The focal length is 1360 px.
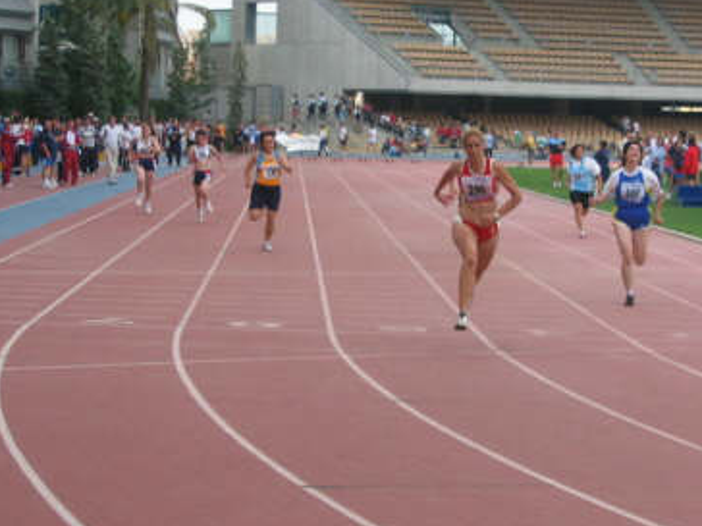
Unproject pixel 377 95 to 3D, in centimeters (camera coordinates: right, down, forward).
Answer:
(125, -810, 6547)

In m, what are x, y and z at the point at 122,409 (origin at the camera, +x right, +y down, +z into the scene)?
(-1.49, 0.96, 9.02)

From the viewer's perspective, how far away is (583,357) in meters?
11.5

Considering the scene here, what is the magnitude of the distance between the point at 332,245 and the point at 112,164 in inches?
656

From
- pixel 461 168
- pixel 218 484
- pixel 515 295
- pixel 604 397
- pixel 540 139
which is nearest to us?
pixel 218 484

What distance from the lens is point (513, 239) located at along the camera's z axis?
23230 millimetres

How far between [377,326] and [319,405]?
3.90 meters

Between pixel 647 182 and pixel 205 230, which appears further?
pixel 205 230

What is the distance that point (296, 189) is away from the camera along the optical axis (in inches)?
1419

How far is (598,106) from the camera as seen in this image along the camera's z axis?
6613 centimetres

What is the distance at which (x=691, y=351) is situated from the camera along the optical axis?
11.9 m

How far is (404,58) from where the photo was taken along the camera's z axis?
62138mm

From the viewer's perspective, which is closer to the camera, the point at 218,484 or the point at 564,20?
the point at 218,484

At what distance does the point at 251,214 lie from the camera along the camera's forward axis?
68.8 feet

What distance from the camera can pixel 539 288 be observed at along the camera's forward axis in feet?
54.3

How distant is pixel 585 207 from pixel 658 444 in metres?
16.5

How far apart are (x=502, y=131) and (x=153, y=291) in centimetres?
4953

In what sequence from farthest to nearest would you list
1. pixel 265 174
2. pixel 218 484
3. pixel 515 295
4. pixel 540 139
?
pixel 540 139
pixel 265 174
pixel 515 295
pixel 218 484

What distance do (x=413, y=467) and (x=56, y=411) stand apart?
262 centimetres

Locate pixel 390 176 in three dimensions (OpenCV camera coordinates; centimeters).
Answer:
(126, -277, 4338)

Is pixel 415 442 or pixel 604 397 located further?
pixel 604 397

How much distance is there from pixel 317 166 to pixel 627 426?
41.9m

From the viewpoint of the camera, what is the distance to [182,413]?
892 centimetres
